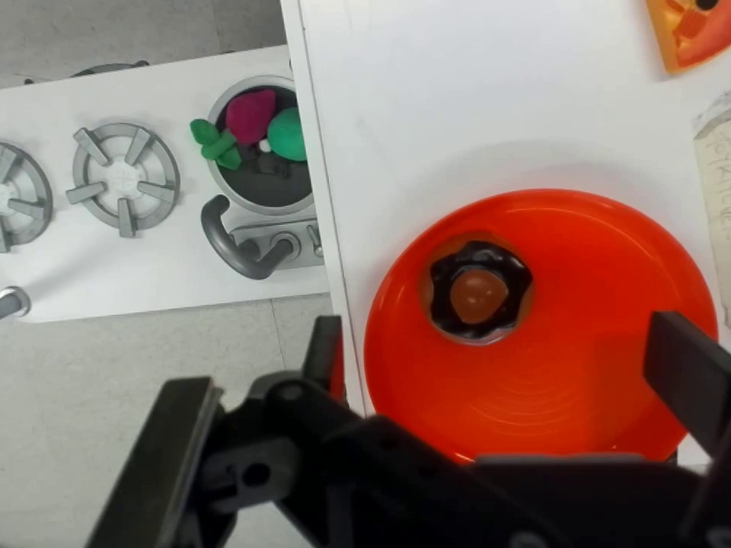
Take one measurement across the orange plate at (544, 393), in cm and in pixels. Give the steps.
True span ≈ 17.8 cm
Edges: (368, 325), (716, 324)
Span in the image = √((716 - 368)² + (325 - 324)²) = 348 px
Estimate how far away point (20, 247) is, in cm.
73.0
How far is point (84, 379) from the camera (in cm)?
130.8
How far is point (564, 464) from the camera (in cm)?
9.6
